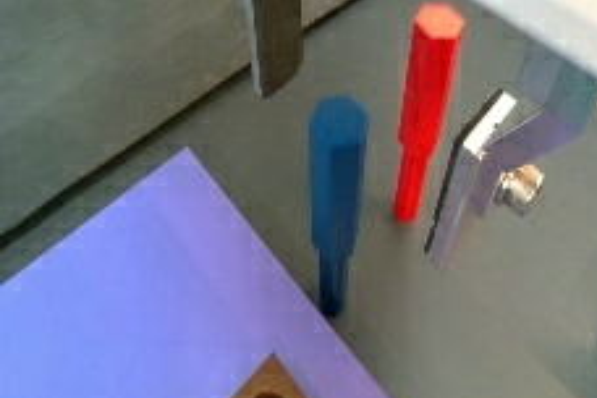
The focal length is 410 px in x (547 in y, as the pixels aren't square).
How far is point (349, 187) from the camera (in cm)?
16.1
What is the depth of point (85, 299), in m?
0.167
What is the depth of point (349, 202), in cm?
16.8
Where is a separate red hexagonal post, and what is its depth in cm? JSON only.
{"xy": [438, 27], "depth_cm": 18.1}
